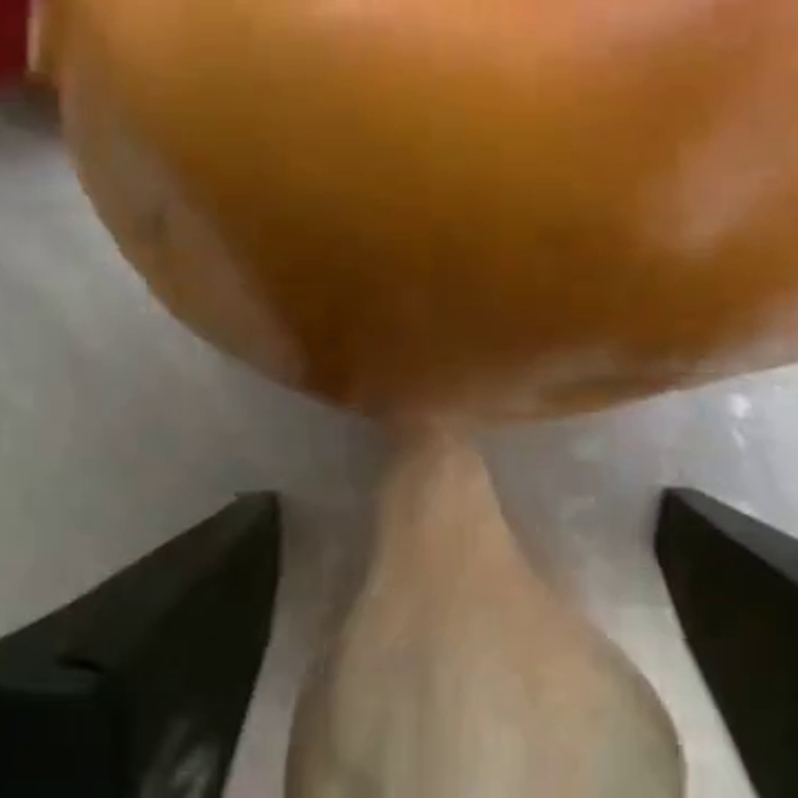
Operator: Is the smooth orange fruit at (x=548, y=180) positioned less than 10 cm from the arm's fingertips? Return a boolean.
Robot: True
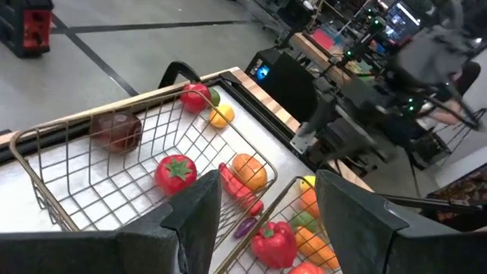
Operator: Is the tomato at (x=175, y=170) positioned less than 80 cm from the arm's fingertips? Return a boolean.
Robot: True
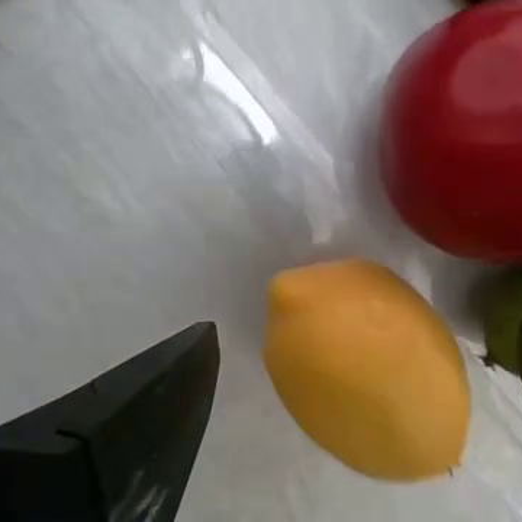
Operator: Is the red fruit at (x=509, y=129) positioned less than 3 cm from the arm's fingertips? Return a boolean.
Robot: False
